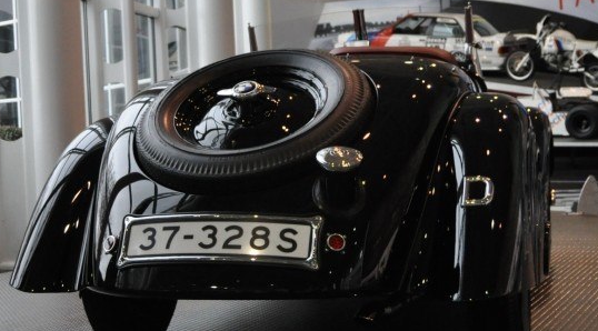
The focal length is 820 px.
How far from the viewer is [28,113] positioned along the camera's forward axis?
5.26 m

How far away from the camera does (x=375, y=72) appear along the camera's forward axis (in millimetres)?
2208

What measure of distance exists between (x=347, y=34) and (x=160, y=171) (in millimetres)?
11300

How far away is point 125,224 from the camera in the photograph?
194 centimetres

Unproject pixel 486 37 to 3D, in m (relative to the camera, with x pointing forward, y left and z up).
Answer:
(12.11, -2.80, 1.92)

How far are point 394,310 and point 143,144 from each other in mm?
748

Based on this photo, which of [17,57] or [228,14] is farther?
[228,14]

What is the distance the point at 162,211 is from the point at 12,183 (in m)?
3.72

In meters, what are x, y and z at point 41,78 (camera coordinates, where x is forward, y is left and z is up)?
(4.90, 1.53, 0.52)

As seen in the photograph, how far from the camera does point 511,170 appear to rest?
6.42 ft

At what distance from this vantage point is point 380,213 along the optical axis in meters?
1.84

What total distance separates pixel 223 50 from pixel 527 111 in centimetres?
594

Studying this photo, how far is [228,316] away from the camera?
9.16ft

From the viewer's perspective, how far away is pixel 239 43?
11253 millimetres

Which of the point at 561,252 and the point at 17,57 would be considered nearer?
the point at 561,252

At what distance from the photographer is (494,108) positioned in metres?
2.11

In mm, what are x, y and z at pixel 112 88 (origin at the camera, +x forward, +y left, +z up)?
(7675, 1737, 722)

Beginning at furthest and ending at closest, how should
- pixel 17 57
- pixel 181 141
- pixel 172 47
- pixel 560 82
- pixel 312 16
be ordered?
pixel 312 16, pixel 560 82, pixel 172 47, pixel 17 57, pixel 181 141

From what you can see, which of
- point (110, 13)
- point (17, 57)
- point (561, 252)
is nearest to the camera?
point (561, 252)

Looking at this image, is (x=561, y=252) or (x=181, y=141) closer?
(x=181, y=141)

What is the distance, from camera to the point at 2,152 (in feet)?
17.5

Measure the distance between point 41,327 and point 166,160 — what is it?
1085 millimetres

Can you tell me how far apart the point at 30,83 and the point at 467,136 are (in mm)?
3933
